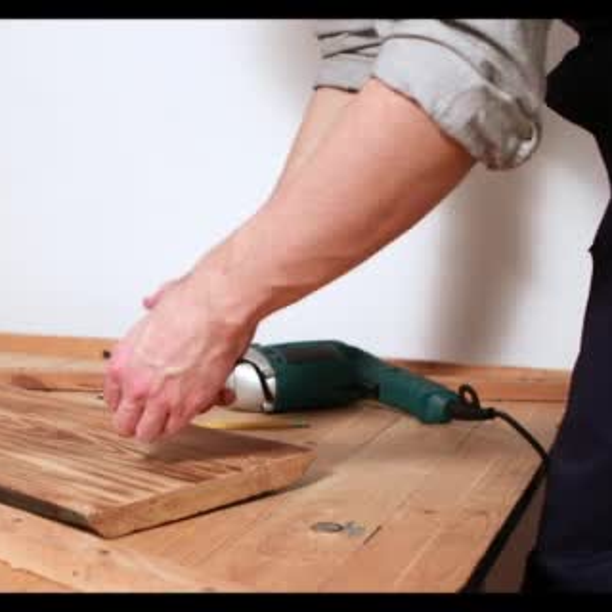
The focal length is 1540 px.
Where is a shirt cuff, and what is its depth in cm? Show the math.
Position in the image: (459, 100)
Opposite edges: (383, 44), (532, 152)
Size in pixels = √((532 − 383)² + (152 − 44)²) = 184 px
Physical size ≈ 15.2 cm
Depth = focal length × physical size / size in pixels = 1540 × 15.2 / 184 = 127.2 cm
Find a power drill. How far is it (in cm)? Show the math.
Position in the image: (349, 383)
Opposite edges: (234, 368), (540, 444)
Size in pixels = √((540 − 234)² + (444 − 368)²) = 315 px
Physical size ≈ 40.2 cm
Depth = focal length × physical size / size in pixels = 1540 × 40.2 / 315 = 196.5 cm
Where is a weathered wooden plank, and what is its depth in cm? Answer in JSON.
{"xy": [43, 454], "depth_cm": 159.9}
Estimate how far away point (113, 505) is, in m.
1.417
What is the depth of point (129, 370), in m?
1.457
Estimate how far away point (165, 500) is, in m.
1.459
